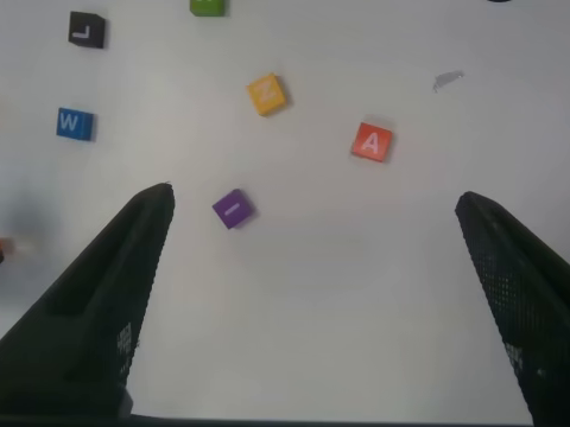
From the surface at column 57, row 134, how far is the surface at column 407, row 286? (in centimeters)
Answer: ~39.3 centimetres
From the surface at column 1, row 138, how far is the surface at column 320, row 163? (in centimeters)
Answer: ~35.6 centimetres
From the surface at column 447, row 295, how far is the surface at column 21, row 378? (in centimeters)
Answer: ~37.3 centimetres
Give the depth of the surface at column 320, row 163 relative to the camera. (in centimeters)
Answer: ~38.0 centimetres
Distance of the surface at column 21, row 378 from the lens? (in centimeters)
Answer: ~7.1 centimetres
